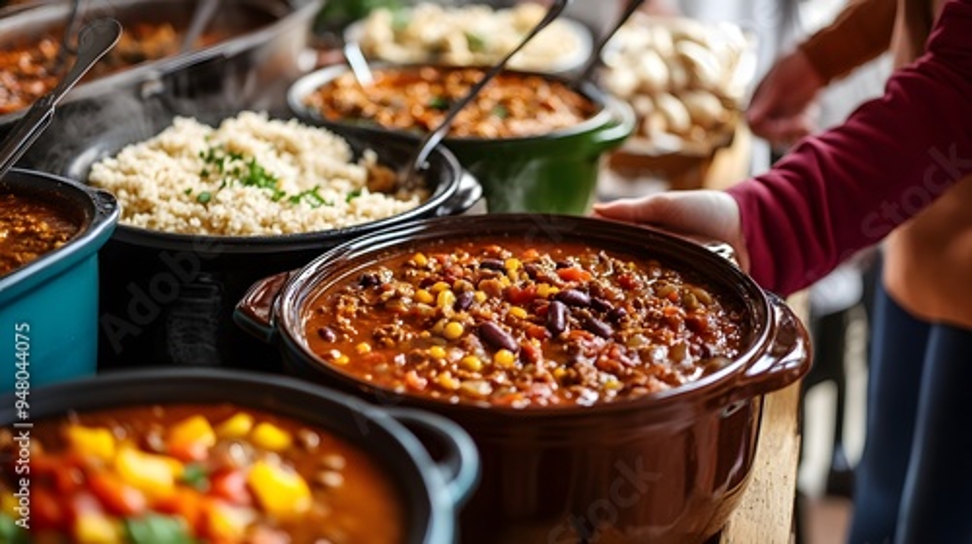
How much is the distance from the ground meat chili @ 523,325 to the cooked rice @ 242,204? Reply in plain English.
My estimate is 0.27 m.
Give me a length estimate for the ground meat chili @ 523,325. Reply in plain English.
It's 0.27 m long.
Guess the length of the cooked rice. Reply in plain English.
close to 0.25 m
